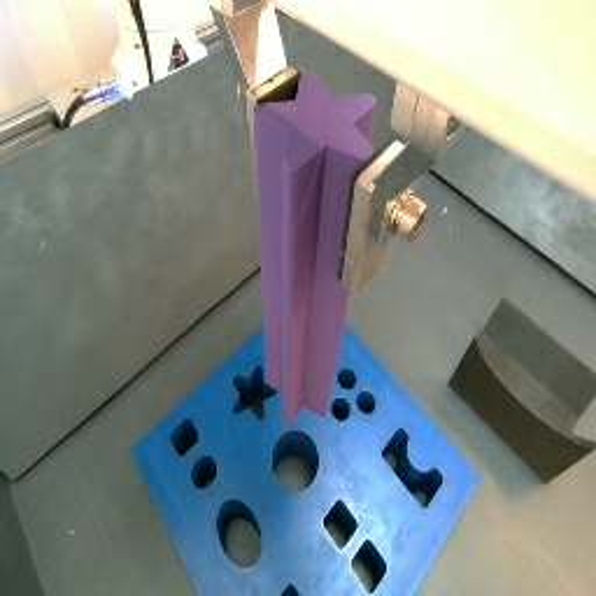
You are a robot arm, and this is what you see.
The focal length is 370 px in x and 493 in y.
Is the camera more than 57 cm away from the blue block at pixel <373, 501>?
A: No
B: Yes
A
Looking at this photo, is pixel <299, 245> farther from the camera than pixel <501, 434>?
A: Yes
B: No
B
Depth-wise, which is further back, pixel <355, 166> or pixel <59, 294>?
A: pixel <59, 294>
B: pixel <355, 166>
A
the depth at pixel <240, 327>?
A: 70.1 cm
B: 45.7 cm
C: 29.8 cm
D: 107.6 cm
B
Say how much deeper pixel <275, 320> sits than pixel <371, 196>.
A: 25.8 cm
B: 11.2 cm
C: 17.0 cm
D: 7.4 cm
D
